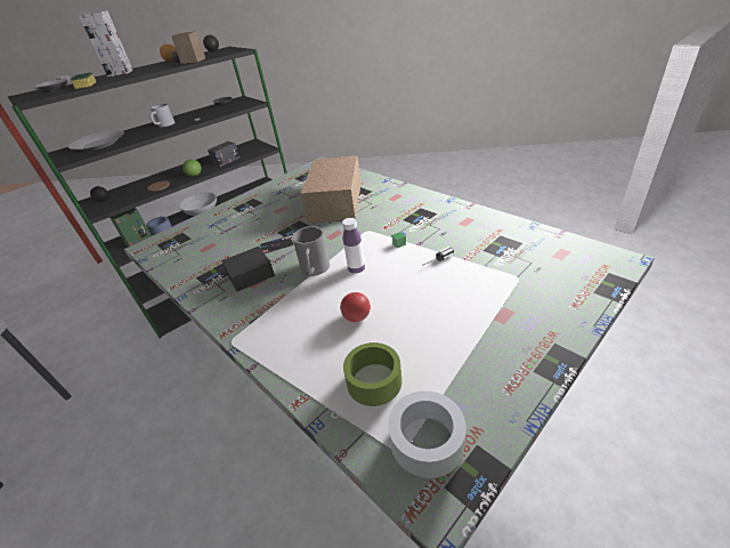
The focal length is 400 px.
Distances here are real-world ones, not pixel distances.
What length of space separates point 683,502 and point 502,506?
1.722 feet

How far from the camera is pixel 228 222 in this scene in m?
1.22

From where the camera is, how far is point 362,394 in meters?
0.64

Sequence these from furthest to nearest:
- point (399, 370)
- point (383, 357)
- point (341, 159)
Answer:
point (341, 159) > point (383, 357) > point (399, 370)

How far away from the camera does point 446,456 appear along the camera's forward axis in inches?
20.84

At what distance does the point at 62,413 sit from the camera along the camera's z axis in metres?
1.69

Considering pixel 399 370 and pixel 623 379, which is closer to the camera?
pixel 399 370

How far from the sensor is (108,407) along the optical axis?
168.6 centimetres

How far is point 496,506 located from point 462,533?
0.87 meters

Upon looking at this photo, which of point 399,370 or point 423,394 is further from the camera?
point 399,370

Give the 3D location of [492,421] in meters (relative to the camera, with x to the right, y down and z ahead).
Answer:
(0.197, 0.229, 0.613)

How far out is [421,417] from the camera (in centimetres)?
62.7

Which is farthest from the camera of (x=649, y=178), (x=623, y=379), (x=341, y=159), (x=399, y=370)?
(x=649, y=178)

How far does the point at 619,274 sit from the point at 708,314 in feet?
4.26

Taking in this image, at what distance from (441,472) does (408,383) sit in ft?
0.54

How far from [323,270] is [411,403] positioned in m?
0.44

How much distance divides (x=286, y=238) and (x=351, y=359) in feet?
1.73

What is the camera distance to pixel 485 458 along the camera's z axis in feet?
1.87

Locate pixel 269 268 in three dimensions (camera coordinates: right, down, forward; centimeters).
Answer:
(-23.0, -1.2, 95.4)

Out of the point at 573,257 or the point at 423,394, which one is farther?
the point at 573,257

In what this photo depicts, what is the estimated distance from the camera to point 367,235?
1065mm

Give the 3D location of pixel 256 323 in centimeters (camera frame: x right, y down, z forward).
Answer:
(-23.3, 10.6, 84.4)

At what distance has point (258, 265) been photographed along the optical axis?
939 millimetres
